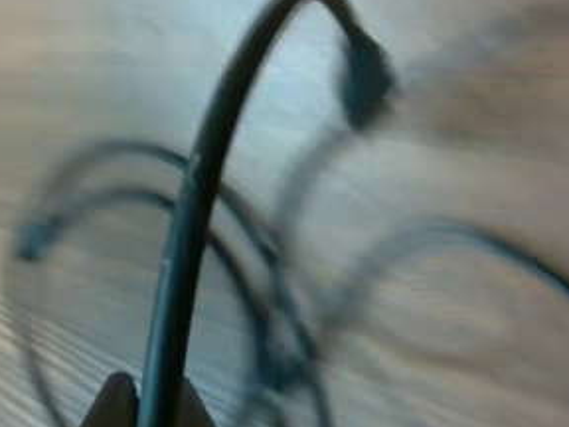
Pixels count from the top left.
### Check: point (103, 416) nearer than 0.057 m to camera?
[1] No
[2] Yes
1

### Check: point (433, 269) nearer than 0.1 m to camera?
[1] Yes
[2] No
2

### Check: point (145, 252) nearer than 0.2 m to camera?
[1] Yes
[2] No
2

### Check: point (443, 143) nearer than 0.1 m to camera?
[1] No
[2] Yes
1

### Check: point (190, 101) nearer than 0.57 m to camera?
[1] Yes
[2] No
1

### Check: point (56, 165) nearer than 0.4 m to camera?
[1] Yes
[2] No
1

